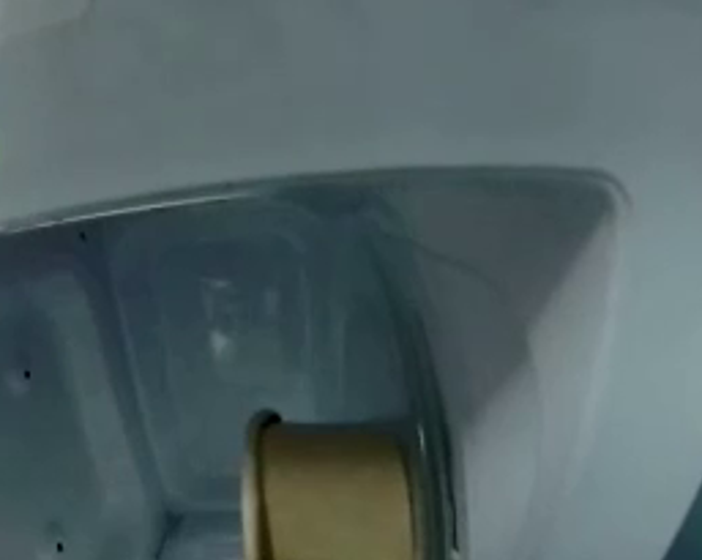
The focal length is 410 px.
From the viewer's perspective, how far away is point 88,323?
0.822 ft

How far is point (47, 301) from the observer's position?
21.7cm

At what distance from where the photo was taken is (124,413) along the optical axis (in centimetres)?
28.0

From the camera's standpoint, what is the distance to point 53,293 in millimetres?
221

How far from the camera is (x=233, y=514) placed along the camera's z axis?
0.33 metres

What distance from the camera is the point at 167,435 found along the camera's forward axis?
11.96 inches

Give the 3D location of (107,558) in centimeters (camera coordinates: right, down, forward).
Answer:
(-17.1, 19.9, 21.9)

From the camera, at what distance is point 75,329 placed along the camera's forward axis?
0.24 m

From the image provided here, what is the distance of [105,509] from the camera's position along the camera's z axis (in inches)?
9.31

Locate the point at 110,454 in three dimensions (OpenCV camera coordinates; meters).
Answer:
(-0.183, 0.131, 0.261)

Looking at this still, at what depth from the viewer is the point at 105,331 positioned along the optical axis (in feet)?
0.87

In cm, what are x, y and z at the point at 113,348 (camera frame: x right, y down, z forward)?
(-17.6, 4.7, 27.2)
